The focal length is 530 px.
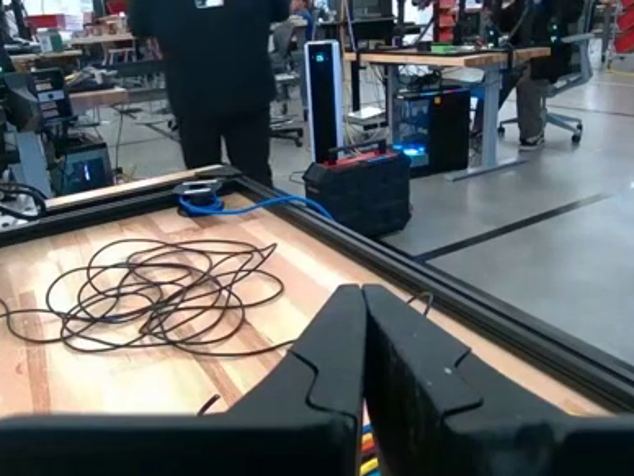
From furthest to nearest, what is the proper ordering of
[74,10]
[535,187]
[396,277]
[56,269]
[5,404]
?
[74,10]
[535,187]
[56,269]
[396,277]
[5,404]

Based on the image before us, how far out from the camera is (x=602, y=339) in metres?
1.702

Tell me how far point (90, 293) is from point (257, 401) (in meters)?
0.526

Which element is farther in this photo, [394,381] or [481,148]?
[481,148]

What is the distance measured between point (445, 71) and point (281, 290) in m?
3.279

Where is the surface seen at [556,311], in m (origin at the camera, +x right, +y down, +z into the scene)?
(0.844, 0.259, 1.866)

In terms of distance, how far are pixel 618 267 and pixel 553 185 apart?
3.335 ft

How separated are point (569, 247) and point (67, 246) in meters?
2.183

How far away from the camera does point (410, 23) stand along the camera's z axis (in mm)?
3808

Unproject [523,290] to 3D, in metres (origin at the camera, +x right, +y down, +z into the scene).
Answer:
(0.790, 0.199, 2.022)

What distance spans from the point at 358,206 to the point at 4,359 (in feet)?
6.838

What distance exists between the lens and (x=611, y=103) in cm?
475.4

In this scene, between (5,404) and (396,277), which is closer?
(5,404)

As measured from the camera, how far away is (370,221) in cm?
253.2

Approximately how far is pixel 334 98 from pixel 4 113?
2.117 metres

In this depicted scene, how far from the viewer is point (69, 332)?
470 millimetres

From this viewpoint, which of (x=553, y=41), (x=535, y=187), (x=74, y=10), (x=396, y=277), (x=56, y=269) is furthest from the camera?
(x=74, y=10)

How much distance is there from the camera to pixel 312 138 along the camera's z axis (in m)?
2.561

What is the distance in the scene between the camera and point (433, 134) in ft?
10.981

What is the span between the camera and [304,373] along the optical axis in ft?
0.222

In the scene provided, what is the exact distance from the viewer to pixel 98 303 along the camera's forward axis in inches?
20.33

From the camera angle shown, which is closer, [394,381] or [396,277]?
[394,381]

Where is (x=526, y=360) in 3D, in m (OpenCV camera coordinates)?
(0.153, 0.089, 0.387)
